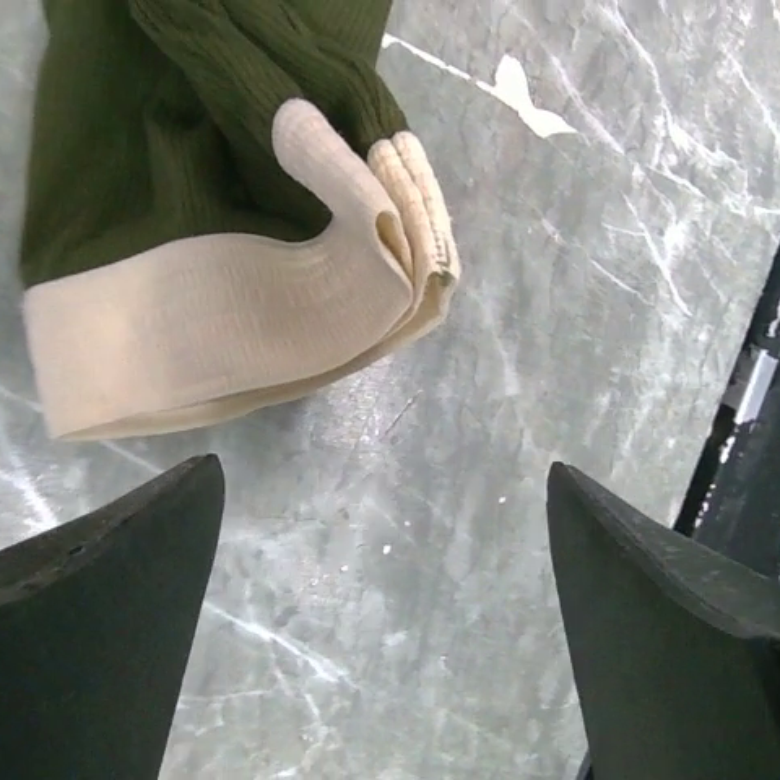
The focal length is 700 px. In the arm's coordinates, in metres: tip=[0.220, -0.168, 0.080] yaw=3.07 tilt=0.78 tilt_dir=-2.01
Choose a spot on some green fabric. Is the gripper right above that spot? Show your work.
Green fabric: pixel (129, 104)
Going straight down, the gripper lands at: (315, 411)
Gap right in the picture ≈ -0.049 m
Gap up in the picture ≈ 0.082 m
Picture right, in the arm's axes = (cos(yaw), sin(yaw)) = (cos(3.07), sin(3.07)) = (-0.997, 0.072)
Picture up, in the arm's axes = (-sin(yaw), cos(yaw)) = (-0.072, -0.997)
Move = gap right × picture right + gap up × picture up = -0.049 × (-0.997, 0.072) + 0.082 × (-0.072, -0.997) = (0.043, -0.085) m
Target = tip + move = (0.220, -0.168) + (0.043, -0.085) = (0.263, -0.253) m
Distance to move = √(0.043² + (-0.085)²) = 0.095 m
Lined up (within 0.02 m)? 0.095 ≥ 0.02, so no
